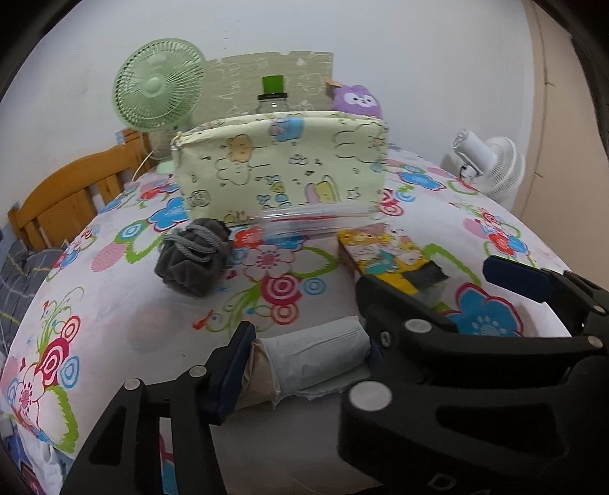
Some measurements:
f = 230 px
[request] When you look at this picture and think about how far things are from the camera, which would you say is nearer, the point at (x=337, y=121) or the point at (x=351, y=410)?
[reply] The point at (x=351, y=410), it seems.
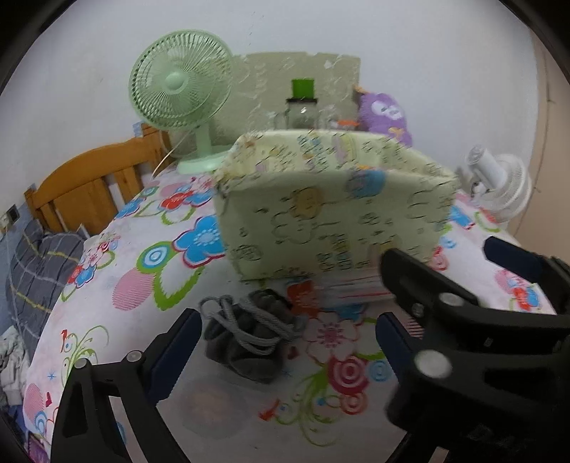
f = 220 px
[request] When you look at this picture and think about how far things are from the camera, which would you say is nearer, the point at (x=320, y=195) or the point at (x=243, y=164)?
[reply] The point at (x=320, y=195), it seems.
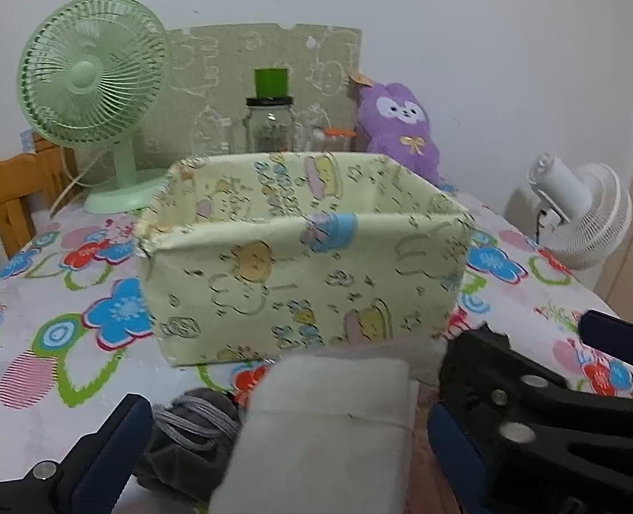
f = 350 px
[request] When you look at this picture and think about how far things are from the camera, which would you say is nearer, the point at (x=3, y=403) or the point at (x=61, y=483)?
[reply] The point at (x=61, y=483), it seems.
